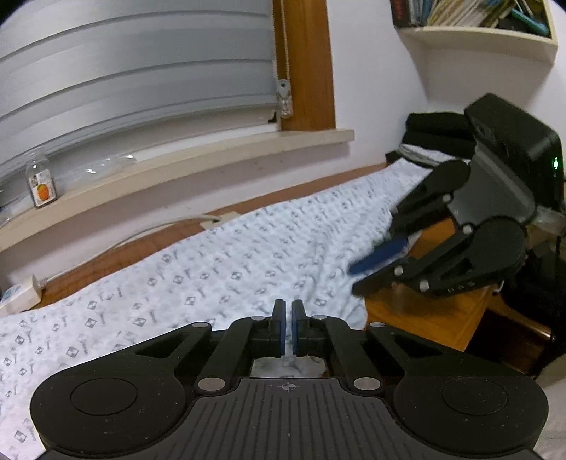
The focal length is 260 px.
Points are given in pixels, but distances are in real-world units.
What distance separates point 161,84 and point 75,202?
0.26 m

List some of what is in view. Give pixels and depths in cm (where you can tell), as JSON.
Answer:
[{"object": "long white patterned cloth", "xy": [229, 262]}, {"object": "small jar", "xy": [41, 181]}, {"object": "window sill", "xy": [177, 170]}, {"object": "wooden desk", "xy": [435, 311], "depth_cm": 20.1}]

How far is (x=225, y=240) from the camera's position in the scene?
0.32 meters

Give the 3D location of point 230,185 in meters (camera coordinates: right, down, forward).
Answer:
(-0.109, -0.103, 0.465)

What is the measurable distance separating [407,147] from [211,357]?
0.79 metres

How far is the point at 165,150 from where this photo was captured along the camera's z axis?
0.44 meters

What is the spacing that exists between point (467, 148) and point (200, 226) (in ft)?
2.27

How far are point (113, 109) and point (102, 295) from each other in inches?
12.63

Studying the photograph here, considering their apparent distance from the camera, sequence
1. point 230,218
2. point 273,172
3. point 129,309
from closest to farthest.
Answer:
point 129,309
point 230,218
point 273,172

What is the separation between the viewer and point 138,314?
0.686ft

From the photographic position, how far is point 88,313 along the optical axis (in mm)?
196

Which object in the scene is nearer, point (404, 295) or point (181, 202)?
point (404, 295)

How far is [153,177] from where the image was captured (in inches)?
13.16

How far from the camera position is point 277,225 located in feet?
1.14

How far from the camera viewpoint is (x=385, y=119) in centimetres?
68.5

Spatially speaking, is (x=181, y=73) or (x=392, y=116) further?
(x=392, y=116)

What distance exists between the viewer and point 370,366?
0.218 feet

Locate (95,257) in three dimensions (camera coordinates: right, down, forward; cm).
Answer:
(-29.9, 2.4, 32.7)
